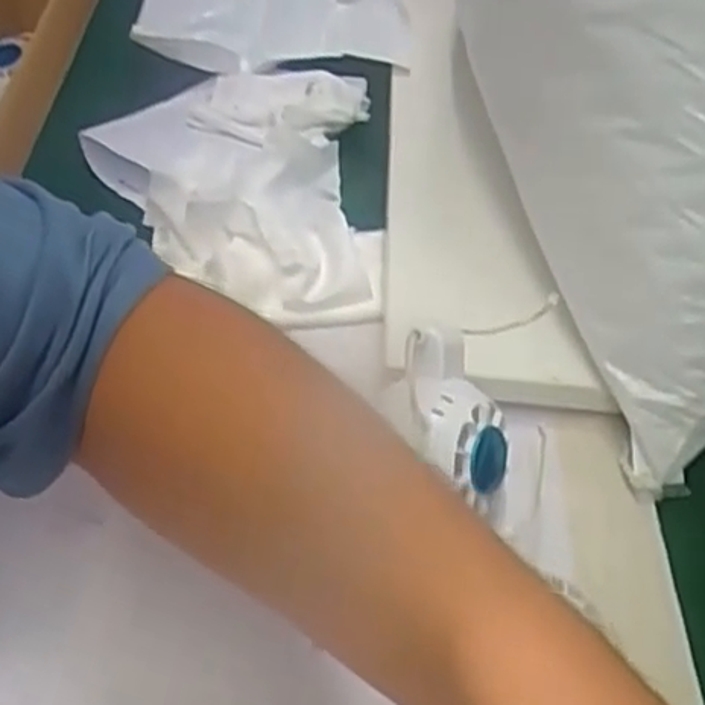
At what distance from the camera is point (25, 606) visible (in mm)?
384

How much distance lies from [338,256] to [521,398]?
0.123m

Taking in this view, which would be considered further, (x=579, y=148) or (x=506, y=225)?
(x=506, y=225)

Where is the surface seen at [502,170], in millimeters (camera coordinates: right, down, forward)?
(81, -98, 518)

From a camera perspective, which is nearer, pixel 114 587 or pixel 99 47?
pixel 114 587

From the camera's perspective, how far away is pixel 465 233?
57.1 centimetres

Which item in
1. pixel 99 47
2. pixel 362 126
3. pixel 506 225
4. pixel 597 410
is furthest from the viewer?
pixel 99 47

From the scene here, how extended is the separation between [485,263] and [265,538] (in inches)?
11.29

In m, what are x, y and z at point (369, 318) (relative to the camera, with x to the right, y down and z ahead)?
(0.009, -0.018, 0.496)

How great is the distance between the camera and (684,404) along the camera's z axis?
415 mm

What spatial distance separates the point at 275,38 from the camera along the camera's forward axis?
0.609m

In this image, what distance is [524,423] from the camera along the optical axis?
452 millimetres

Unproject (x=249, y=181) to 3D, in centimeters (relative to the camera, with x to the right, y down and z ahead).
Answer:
(-5.8, -9.6, 53.7)

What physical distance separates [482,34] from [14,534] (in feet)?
1.135

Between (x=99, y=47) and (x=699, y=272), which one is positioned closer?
(x=699, y=272)

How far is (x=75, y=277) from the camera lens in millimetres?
321

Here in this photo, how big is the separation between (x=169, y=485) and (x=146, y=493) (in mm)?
17

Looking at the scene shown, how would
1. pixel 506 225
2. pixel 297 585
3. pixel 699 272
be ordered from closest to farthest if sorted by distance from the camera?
pixel 297 585 → pixel 699 272 → pixel 506 225

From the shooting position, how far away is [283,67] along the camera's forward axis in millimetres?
605

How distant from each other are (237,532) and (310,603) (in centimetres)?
3.6

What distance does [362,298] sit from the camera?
0.490 m

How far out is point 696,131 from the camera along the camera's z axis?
1.231ft

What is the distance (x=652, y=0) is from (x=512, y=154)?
141 mm
